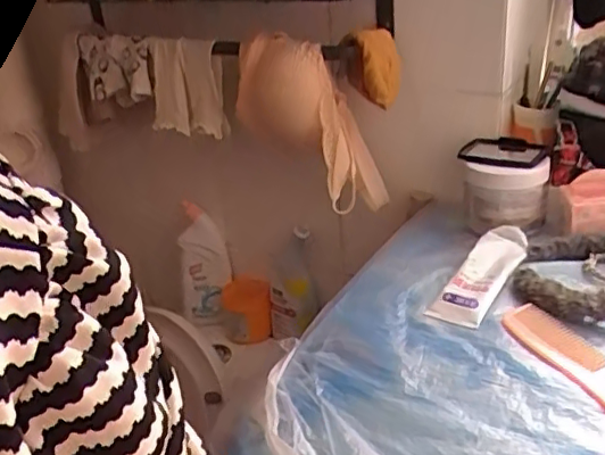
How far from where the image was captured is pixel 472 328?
63.4 cm

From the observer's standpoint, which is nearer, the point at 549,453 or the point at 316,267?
the point at 549,453

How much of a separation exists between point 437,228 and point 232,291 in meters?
0.49

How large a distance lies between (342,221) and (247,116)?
221mm

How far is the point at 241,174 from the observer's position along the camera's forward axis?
1033 mm

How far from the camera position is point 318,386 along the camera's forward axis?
1.995 feet

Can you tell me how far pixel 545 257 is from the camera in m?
0.73

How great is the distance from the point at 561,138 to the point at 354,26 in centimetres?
28.7

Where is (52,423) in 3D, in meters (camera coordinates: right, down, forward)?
(-0.083, 0.065, 0.212)

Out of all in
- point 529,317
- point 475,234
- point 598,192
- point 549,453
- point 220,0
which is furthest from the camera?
point 220,0

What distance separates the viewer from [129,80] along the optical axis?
104.0 cm

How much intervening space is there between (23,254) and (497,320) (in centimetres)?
53.1

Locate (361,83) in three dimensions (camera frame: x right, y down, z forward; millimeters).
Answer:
(78, -191, 853)

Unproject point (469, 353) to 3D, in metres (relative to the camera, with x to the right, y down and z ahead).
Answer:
(0.157, 0.119, 0.605)

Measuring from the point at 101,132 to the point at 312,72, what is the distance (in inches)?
18.69

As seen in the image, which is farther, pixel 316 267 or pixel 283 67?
pixel 316 267

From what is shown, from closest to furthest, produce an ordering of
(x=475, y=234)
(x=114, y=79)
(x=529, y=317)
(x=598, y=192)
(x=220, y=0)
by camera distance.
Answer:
1. (x=529, y=317)
2. (x=598, y=192)
3. (x=475, y=234)
4. (x=220, y=0)
5. (x=114, y=79)

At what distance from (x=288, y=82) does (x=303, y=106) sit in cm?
3.9

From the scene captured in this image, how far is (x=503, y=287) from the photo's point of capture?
2.224 ft

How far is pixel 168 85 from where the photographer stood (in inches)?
39.78

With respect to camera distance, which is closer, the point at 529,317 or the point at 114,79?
the point at 529,317

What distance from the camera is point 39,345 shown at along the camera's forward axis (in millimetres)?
207

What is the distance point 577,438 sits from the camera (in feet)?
1.69
